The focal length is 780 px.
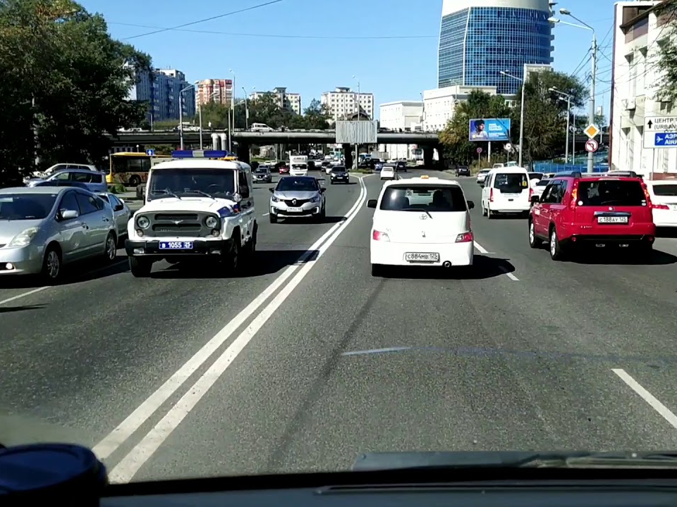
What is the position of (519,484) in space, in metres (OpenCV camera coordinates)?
(0.65, 0.83, 2.79)

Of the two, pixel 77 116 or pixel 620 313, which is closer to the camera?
pixel 620 313

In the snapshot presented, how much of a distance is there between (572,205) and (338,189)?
43505 millimetres

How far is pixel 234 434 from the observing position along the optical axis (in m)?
5.04

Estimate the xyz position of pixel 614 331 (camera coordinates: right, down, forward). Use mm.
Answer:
(3039, 858, 8566)

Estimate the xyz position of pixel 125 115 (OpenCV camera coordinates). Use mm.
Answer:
(-15618, -10129, 57519)

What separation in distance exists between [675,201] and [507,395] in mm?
17937

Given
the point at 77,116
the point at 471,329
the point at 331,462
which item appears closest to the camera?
the point at 331,462

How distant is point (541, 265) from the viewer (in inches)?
587

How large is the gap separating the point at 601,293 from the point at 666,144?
19663 millimetres

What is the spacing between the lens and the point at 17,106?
99.3 feet

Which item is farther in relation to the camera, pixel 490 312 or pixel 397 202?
pixel 397 202

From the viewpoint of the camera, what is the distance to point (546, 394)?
19.5 ft

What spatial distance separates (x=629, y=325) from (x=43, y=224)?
9.06 m

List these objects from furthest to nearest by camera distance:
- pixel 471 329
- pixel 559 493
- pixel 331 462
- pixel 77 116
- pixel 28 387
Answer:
pixel 77 116 → pixel 471 329 → pixel 28 387 → pixel 331 462 → pixel 559 493

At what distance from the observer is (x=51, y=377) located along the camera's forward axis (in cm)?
650

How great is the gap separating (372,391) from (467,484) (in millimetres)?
3276

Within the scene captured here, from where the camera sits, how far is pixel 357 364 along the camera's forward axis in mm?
6975

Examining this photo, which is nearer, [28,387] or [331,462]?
[331,462]

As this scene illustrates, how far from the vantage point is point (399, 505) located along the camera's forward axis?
8.41 feet

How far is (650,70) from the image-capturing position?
43624 mm

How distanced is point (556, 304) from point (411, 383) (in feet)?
15.5

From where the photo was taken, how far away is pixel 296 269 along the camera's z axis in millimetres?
14179
